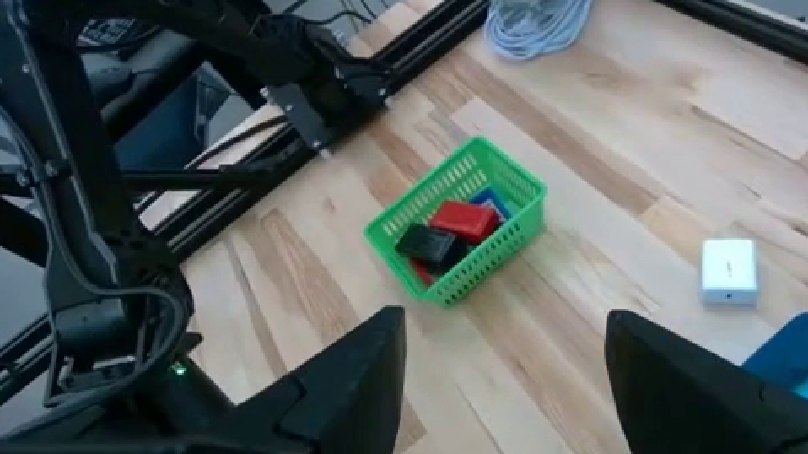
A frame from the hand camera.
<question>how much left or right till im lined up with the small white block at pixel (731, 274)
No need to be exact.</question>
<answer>That's 8 inches right.</answer>
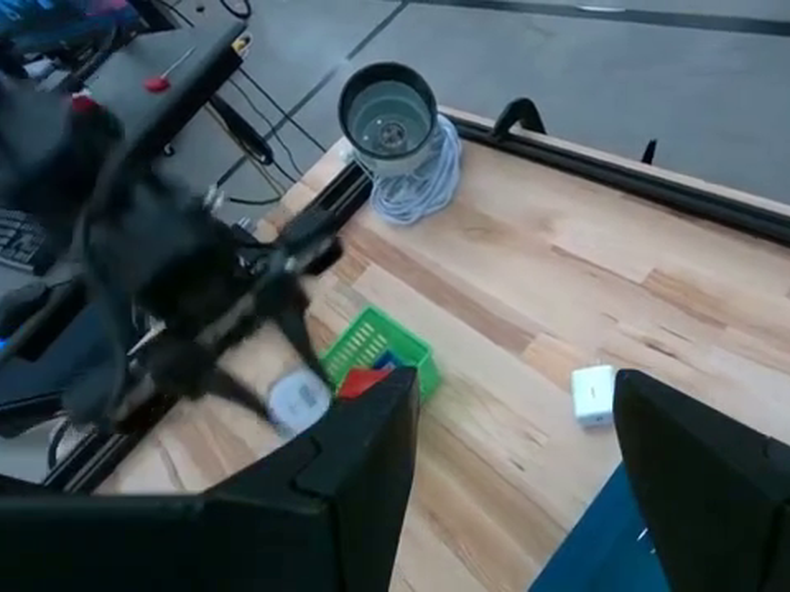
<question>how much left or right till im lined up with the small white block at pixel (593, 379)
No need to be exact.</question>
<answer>That's 4 inches right.</answer>
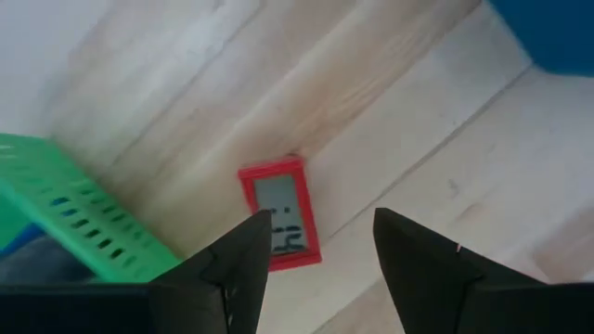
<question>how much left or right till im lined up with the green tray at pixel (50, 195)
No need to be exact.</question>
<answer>That's 5 inches left.</answer>
